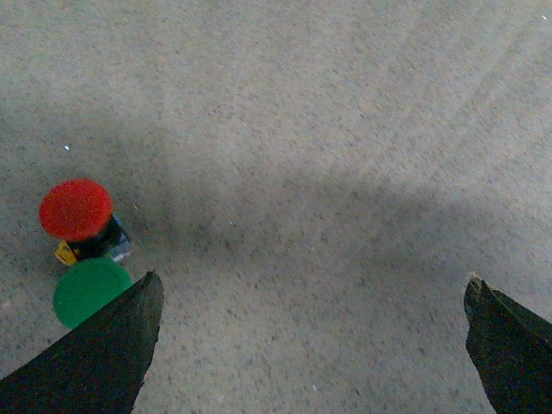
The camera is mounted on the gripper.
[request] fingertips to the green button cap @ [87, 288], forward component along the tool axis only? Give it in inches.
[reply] 2.2 inches
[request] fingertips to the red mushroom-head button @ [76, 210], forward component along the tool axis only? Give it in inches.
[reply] 3.2 inches
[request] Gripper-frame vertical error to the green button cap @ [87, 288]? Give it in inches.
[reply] Down by 2.0 inches
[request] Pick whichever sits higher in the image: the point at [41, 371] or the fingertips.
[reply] The fingertips
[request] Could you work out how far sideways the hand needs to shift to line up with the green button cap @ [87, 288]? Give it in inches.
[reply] Left by 3.9 inches
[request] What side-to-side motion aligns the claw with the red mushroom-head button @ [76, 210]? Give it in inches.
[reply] Left by 4.3 inches
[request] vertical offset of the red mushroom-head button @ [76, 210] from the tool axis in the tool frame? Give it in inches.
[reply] Down by 1.0 inches
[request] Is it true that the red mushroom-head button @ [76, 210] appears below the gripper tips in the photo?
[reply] No
